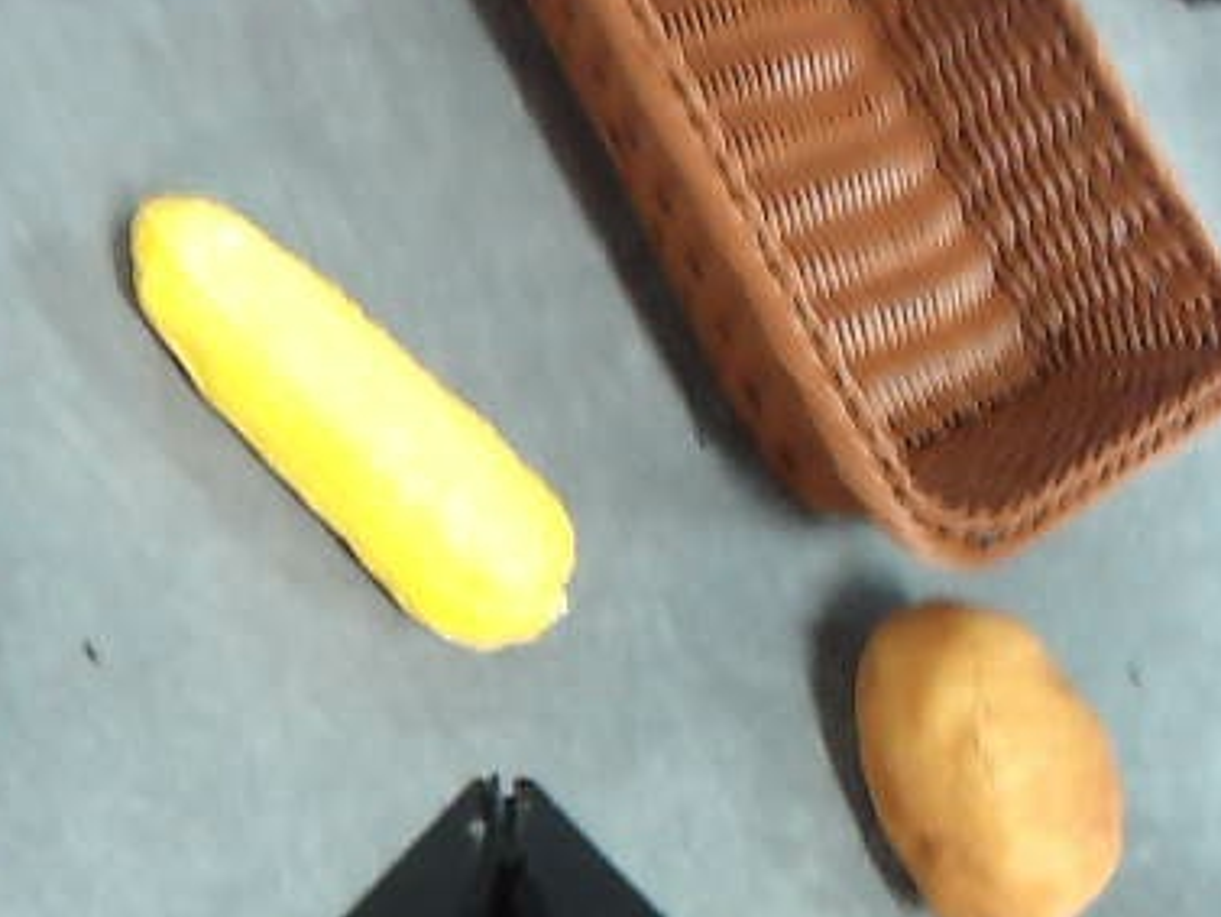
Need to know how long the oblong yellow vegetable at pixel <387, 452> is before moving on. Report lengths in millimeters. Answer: Around 135 mm long.
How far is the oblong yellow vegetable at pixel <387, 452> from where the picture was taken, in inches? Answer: About 13.2 in.
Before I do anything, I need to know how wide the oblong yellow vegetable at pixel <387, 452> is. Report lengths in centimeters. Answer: About 4.1 cm across.
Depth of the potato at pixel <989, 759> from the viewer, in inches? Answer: I'd estimate 14.9 in.
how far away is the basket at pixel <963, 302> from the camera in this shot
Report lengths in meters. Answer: It's roughly 0.508 m from the lens.
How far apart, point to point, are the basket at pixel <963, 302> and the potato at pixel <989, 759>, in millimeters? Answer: 191 mm
